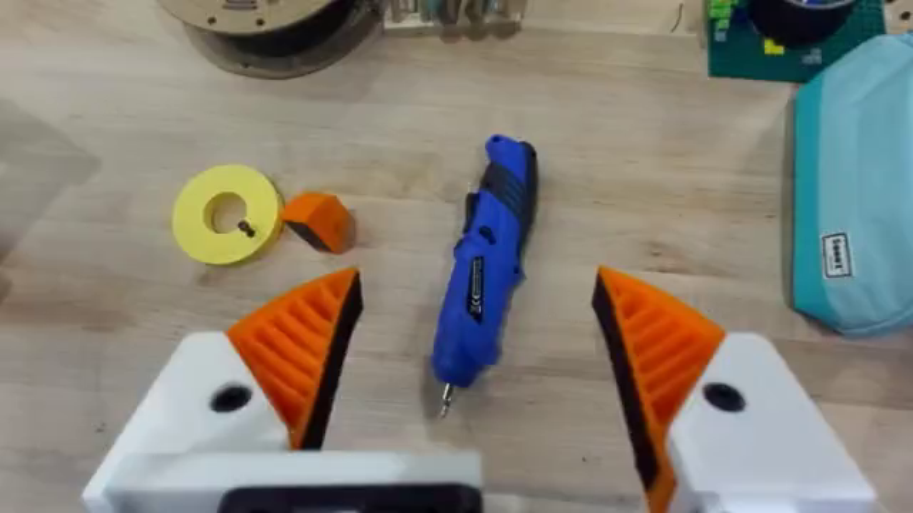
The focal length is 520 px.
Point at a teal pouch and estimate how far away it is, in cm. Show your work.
Location: (856, 185)
Endpoints: (847, 53), (847, 335)
Size in the image = 335 − 53 = 282 px
Actual size ≈ 22.4 cm
Distance = focal length × actual size / size in the image = 520 × 22.4 / 282 = 41.3 cm
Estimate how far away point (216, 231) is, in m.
0.438
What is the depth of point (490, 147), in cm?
42.7
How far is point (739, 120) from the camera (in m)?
0.459
